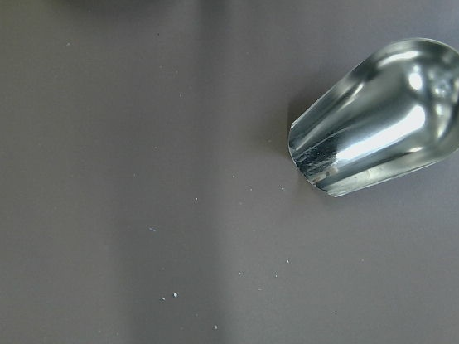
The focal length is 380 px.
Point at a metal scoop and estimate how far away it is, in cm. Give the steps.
Pixel: (384, 116)
Opposite edges: (386, 45), (431, 164)
Size in the image = sqrt((431 - 386)^2 + (164 - 45)^2) = 127 px
Real size ≈ 9.8 cm
Distance from the camera = focal length * real size / size in the image = 380 * 9.8 / 127 = 29.3 cm
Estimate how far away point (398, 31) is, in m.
0.324
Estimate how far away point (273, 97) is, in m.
0.327
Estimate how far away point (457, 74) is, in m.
0.282
